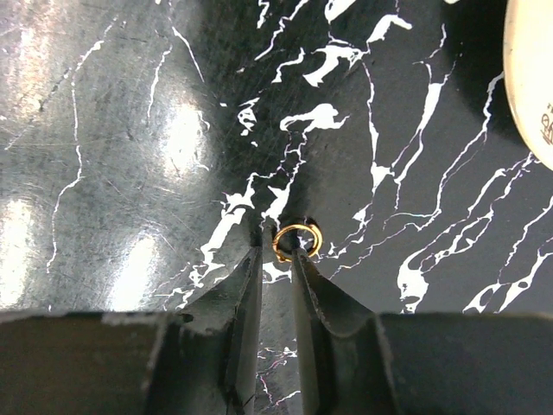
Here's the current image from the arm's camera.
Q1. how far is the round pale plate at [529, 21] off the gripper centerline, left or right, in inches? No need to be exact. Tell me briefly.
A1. Just about 3 inches to the right.

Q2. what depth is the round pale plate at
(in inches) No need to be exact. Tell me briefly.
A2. 4 inches, roughly.

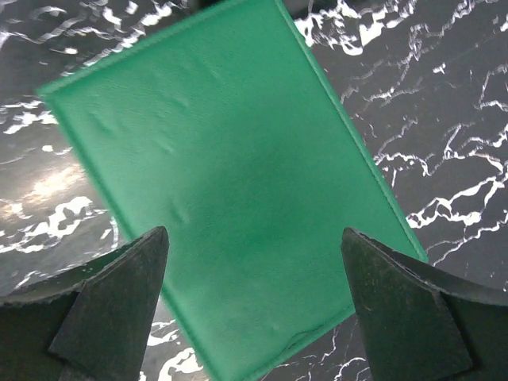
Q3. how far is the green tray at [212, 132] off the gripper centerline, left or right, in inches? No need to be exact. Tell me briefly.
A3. Just about 1 inch to the left.

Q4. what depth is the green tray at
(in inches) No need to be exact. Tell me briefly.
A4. 8 inches, roughly.

